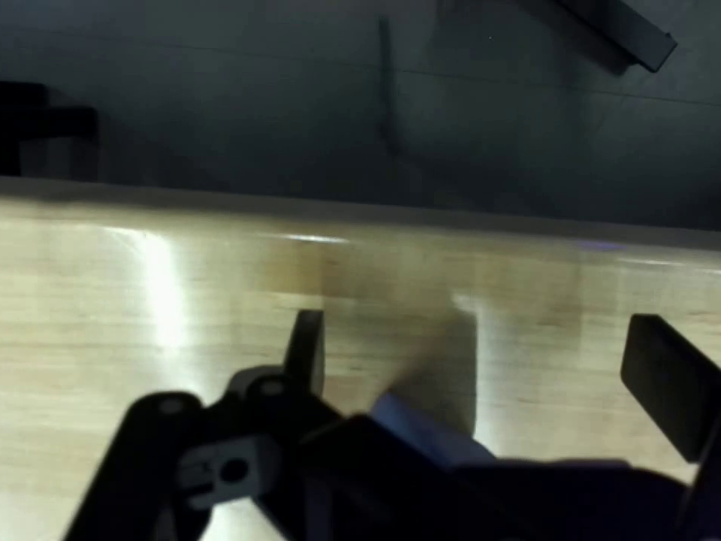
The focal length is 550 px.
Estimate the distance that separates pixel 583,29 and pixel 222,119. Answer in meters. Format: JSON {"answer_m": 0.749}
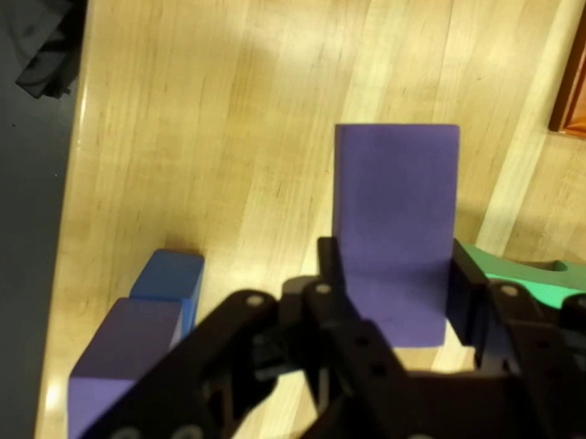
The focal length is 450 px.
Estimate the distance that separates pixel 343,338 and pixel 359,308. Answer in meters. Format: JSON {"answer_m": 0.059}
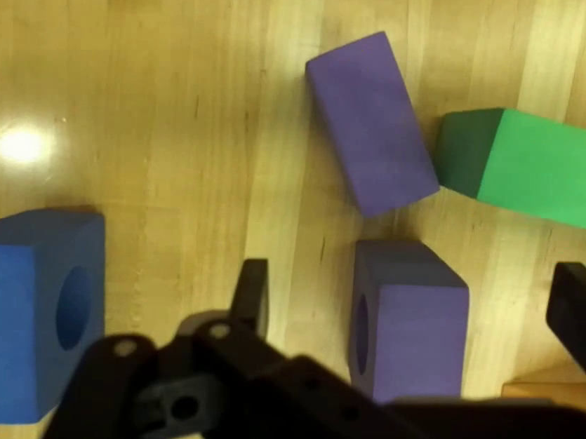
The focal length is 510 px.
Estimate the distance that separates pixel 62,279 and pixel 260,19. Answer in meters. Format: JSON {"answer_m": 0.155}
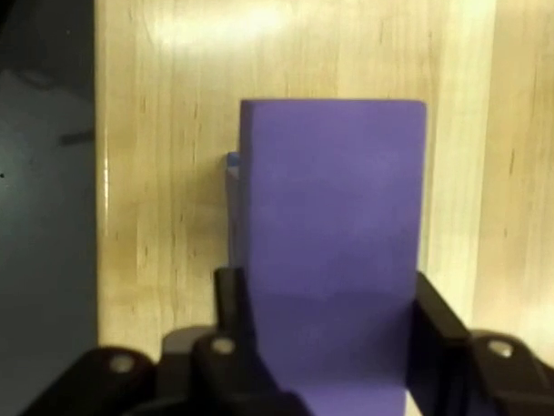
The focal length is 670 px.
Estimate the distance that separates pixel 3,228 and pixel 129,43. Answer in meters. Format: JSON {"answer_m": 1.077}
